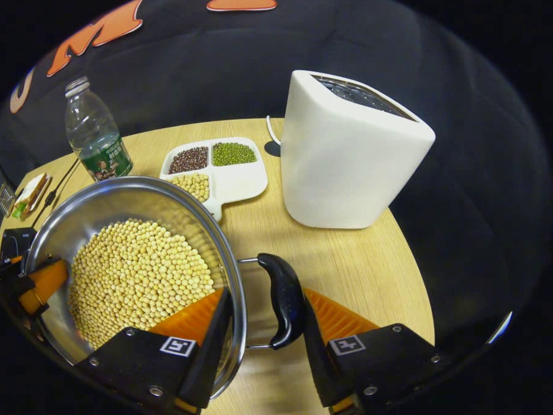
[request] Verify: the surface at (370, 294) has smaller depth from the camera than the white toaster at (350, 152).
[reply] Nope.
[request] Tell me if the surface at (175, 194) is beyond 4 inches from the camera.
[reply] Yep.
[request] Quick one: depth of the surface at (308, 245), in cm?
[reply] Around 18.9 centimeters.
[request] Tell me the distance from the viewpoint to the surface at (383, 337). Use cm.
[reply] Its depth is about 5.6 centimeters.
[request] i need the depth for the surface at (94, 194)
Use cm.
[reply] Its depth is about 14.3 centimeters.
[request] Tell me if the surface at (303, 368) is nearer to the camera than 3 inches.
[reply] Nope.
